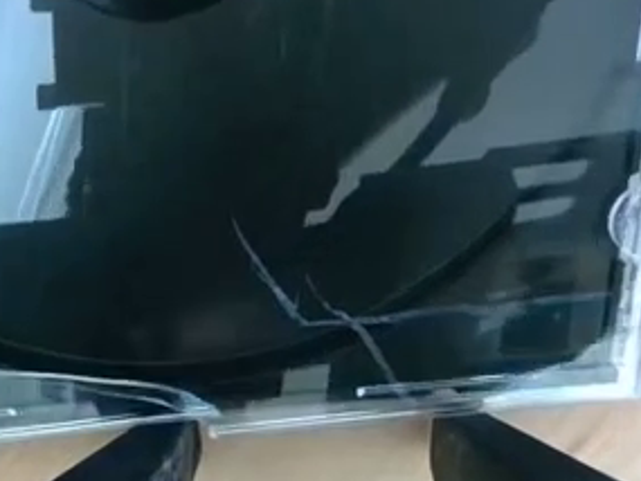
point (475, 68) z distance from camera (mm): 103
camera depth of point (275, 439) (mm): 106
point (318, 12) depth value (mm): 100
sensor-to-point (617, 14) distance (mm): 104
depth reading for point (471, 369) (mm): 109
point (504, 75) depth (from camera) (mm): 104
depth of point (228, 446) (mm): 106
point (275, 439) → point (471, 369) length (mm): 30
